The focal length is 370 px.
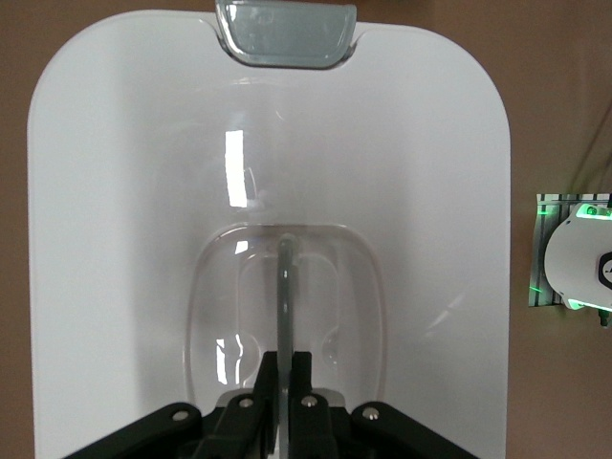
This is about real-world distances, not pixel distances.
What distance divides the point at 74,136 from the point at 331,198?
123 mm

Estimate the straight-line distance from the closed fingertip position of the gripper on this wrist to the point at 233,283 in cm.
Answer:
5.5

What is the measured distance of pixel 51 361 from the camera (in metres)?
0.163

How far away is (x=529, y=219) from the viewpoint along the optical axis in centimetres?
62.9

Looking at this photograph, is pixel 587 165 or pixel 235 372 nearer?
pixel 235 372

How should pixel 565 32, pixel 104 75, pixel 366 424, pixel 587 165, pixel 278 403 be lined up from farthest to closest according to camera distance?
1. pixel 587 165
2. pixel 565 32
3. pixel 104 75
4. pixel 278 403
5. pixel 366 424

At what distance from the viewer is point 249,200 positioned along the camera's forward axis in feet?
0.626

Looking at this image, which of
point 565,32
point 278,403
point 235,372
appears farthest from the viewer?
point 565,32

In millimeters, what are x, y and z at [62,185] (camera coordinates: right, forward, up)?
(-110, 165, 22)

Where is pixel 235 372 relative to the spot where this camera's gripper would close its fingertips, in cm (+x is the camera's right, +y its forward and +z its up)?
(-2.8, 2.8, -1.0)

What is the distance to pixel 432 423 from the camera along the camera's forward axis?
197 millimetres

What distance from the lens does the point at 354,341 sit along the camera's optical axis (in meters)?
0.200

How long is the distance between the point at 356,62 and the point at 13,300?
18.50 inches

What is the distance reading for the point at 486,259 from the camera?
0.192m

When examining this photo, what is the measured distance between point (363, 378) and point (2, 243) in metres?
0.440

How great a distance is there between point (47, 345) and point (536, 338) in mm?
733

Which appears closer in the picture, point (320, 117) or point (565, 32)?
point (320, 117)

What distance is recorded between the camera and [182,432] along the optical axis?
104 mm

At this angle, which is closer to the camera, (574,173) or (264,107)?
(264,107)

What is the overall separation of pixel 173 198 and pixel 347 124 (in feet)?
0.312

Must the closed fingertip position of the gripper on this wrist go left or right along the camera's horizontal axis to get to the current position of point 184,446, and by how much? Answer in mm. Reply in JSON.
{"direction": "left", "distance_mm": 25}

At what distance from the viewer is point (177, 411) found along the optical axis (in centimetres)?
10.9

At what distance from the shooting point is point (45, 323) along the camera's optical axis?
6.41 inches

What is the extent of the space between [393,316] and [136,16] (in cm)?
18.9

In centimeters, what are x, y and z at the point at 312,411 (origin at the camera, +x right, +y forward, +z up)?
(0.1, 11.1, -5.4)

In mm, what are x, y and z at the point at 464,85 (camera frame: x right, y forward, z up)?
(75, 179, 72)

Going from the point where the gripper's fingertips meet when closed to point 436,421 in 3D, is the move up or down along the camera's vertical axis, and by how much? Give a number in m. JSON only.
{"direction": "down", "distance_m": 0.038}
